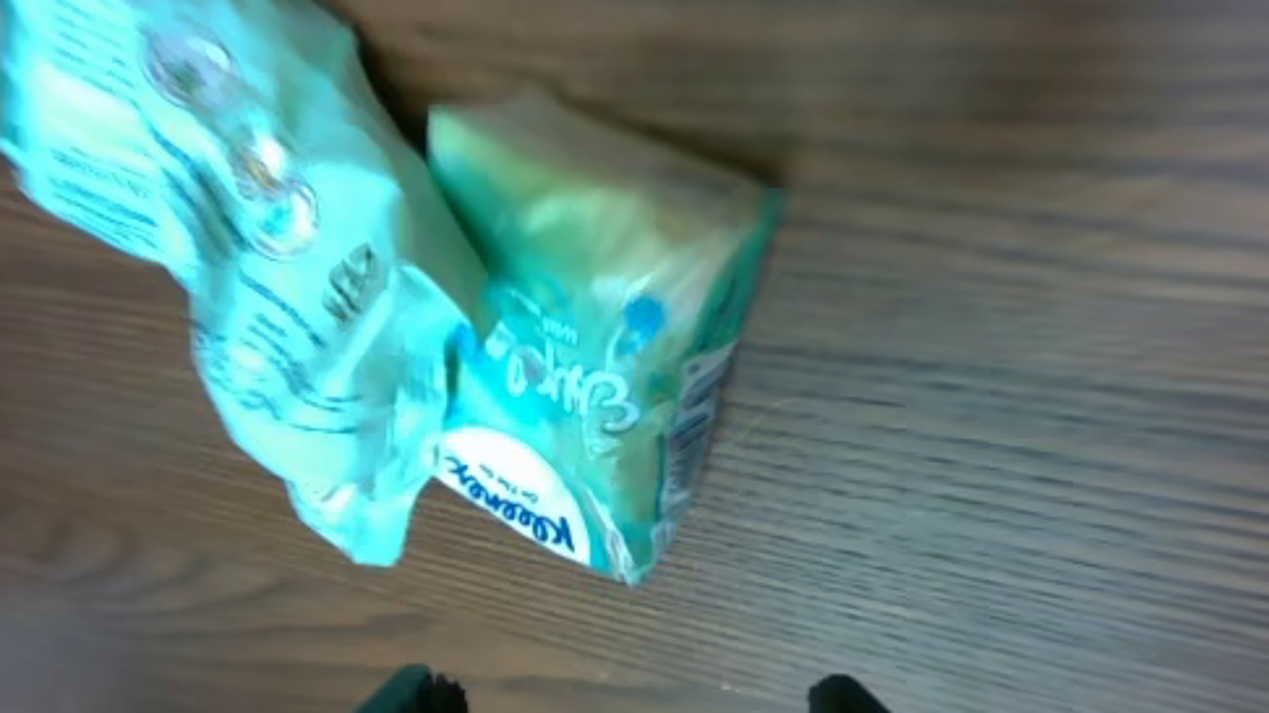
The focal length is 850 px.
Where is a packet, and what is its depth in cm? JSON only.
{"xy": [617, 228], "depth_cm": 12.2}
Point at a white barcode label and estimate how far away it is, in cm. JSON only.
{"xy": [703, 369], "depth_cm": 13.9}
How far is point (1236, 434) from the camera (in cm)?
13.2
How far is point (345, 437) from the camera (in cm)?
13.5
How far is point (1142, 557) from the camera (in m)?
0.147
